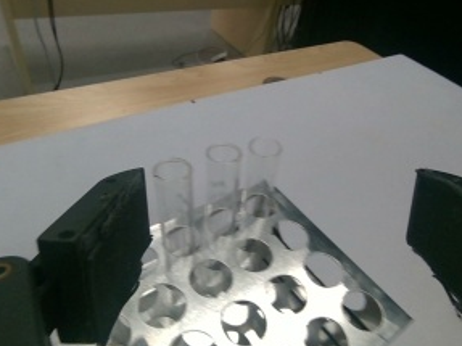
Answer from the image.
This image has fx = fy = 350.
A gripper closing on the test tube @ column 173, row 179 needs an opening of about 1.5 cm.
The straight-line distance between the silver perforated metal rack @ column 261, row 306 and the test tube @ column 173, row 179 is 6.4 cm.
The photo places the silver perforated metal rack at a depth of 14.5 cm.
